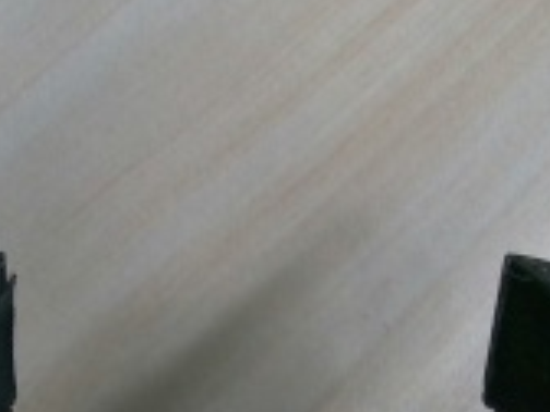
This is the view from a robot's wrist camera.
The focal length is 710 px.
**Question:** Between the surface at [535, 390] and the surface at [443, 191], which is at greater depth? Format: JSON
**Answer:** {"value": "surface at [443, 191]"}

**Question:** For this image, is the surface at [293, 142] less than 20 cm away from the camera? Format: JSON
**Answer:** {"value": true}

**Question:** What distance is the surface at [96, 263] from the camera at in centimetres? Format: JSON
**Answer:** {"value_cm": 13.2}

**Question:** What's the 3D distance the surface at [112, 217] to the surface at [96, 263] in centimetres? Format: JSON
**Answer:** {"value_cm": 0.9}

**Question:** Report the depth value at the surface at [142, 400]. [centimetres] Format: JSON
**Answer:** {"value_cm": 13.0}

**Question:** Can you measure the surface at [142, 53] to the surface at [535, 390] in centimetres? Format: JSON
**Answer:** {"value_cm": 9.3}

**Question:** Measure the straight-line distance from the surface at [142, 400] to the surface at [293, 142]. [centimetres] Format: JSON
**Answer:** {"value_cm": 5.8}

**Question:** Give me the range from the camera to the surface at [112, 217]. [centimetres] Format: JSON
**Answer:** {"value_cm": 13.4}

